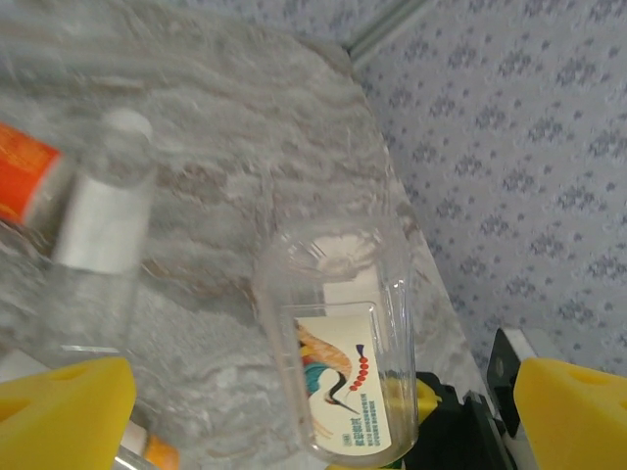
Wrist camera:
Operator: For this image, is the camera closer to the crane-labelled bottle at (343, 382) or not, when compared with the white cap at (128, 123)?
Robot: Yes
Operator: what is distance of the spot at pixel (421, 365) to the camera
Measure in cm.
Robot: 56.1
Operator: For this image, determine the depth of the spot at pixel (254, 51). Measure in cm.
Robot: 52.8
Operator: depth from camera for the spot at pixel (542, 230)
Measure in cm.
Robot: 62.4
